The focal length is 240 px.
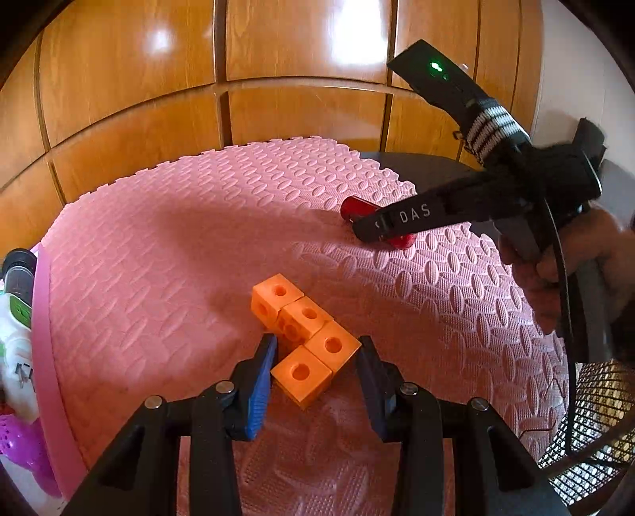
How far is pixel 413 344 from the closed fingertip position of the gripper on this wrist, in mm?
58

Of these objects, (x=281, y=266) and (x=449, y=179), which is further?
(x=449, y=179)

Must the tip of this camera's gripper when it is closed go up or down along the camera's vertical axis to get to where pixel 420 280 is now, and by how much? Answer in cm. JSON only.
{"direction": "up", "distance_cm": 3.3}

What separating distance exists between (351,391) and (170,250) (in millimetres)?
178

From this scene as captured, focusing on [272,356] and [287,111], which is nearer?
[272,356]

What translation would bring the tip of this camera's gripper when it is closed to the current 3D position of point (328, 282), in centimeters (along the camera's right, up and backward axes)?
(0.9, 3.1, -3.6)

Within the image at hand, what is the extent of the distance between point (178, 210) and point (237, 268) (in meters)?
0.13

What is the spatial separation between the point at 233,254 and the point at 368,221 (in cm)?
10.6

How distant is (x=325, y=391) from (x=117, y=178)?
507mm

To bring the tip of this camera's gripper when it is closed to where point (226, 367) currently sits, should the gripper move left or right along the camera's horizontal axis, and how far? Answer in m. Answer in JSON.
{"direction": "left", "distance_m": 0.047}

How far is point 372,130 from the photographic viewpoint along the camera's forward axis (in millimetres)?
508

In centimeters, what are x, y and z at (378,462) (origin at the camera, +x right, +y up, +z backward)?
(2.8, -8.4, -8.5)

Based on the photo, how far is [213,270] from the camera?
0.17 metres

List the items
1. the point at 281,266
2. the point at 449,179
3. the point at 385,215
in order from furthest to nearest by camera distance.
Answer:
1. the point at 449,179
2. the point at 281,266
3. the point at 385,215

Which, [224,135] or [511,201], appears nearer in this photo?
[511,201]

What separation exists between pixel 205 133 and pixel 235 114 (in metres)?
0.07

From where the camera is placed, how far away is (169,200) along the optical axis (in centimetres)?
24.7

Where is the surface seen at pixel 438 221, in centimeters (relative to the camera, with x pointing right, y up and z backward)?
(5.5, 2.5, -9.7)

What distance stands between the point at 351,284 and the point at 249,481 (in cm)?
13.4

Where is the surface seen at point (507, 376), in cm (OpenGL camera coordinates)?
(12.3, -6.4, -11.1)

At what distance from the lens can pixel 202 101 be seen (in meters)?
0.32

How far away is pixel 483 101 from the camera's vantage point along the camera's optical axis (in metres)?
0.06

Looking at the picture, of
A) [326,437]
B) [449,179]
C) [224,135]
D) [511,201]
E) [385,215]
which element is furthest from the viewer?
[449,179]

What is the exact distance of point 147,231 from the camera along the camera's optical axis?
0.20 metres

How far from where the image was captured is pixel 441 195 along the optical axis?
0.294ft

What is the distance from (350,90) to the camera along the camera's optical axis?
1.367ft

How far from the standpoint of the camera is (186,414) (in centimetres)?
6.4
